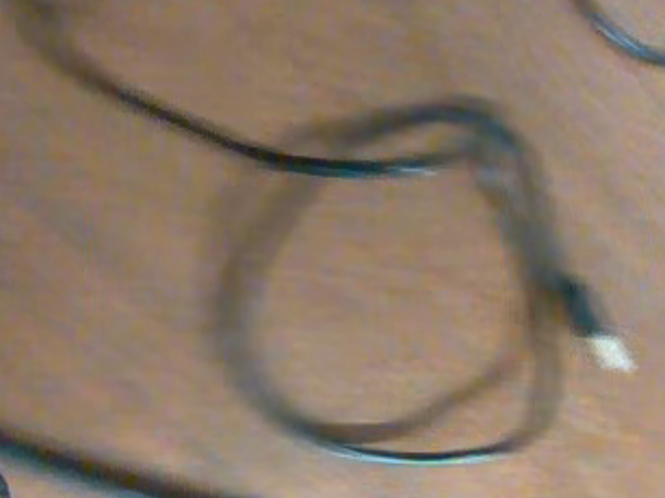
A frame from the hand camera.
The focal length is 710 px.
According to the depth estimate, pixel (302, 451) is 18.6cm from the camera.
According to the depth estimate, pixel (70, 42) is 16.5cm from the camera.
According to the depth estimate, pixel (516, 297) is 21.9cm from the camera.
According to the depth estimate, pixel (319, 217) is 19.0cm from the camera.
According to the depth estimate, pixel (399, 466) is 19.9cm from the camera.
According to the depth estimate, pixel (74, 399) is 16.2cm from the camera.
